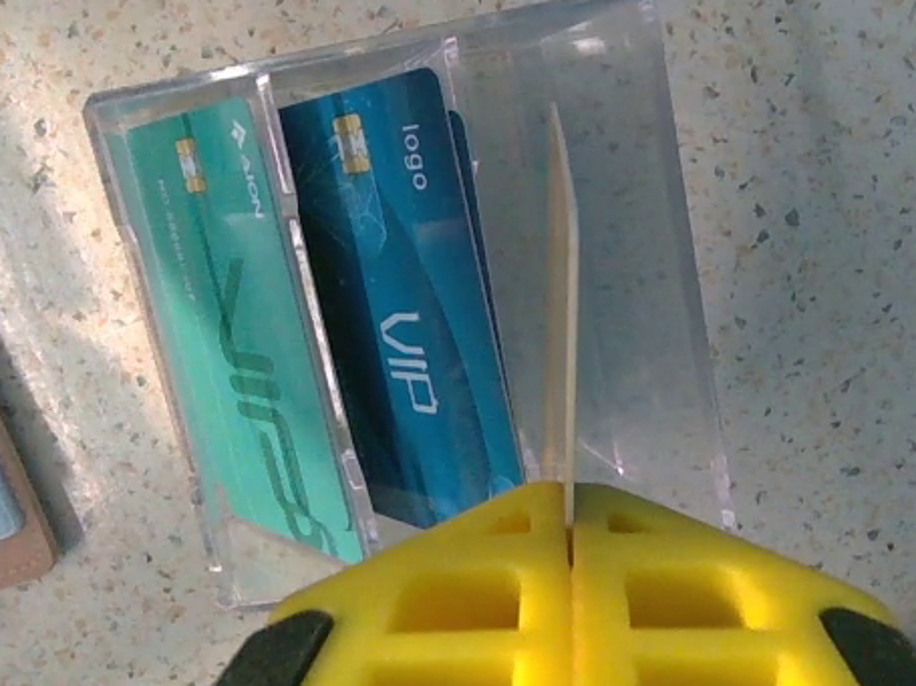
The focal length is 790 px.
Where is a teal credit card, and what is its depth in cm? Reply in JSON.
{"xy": [232, 324], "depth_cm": 16.3}
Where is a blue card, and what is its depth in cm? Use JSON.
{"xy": [381, 167], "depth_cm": 14.5}
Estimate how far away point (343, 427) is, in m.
0.150
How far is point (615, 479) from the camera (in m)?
0.205
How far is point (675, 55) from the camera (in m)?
0.191
